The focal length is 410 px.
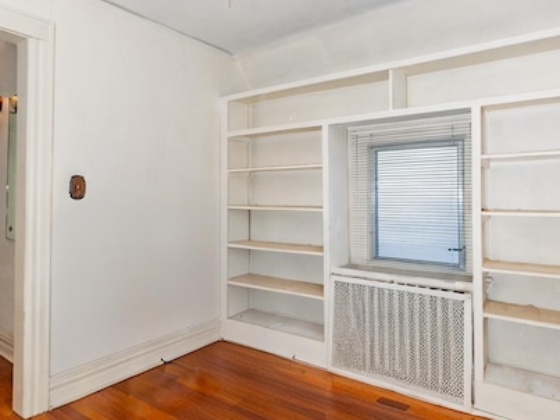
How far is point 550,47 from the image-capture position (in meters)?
2.54

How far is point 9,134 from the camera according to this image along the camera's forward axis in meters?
3.21

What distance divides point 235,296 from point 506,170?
234cm

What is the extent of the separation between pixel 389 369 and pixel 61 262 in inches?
87.2

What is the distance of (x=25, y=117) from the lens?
7.47ft

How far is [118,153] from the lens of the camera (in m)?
2.78

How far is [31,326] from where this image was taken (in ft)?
7.59

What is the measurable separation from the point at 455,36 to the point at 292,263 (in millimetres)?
2108

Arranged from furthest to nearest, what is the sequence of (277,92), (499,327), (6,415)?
(277,92) > (499,327) > (6,415)

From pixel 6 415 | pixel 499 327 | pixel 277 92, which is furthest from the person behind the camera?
pixel 277 92

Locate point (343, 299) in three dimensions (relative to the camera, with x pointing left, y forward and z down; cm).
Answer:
(-45, 301, 64)

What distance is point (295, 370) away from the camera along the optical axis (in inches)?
121

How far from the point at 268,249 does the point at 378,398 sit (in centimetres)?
130

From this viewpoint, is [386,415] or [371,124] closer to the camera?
[386,415]

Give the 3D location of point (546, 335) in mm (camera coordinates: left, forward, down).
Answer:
(-1631, 2700, 770)

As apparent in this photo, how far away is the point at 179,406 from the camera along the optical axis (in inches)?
98.2

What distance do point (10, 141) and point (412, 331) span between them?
334 centimetres

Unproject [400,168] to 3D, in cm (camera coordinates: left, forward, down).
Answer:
(-91, 323, -32)

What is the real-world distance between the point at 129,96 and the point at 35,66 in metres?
0.66

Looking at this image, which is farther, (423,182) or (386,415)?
(423,182)

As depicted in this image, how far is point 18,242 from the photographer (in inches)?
91.5

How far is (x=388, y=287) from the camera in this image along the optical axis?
9.27 feet

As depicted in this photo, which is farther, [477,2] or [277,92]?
[277,92]
